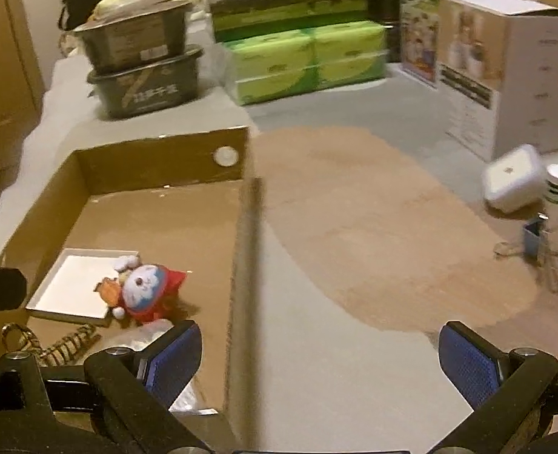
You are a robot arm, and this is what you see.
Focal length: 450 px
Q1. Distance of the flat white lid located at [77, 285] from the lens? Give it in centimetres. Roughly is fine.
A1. Roughly 39 cm.

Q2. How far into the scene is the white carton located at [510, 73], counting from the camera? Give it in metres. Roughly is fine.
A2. Roughly 0.42 m.

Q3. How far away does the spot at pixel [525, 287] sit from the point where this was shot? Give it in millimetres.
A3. Roughly 333 mm.

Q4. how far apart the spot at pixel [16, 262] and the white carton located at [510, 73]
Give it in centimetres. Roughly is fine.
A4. Roughly 52 cm.

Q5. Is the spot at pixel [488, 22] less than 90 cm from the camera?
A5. Yes.

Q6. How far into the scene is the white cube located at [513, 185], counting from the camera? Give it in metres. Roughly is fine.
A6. Roughly 0.39 m.

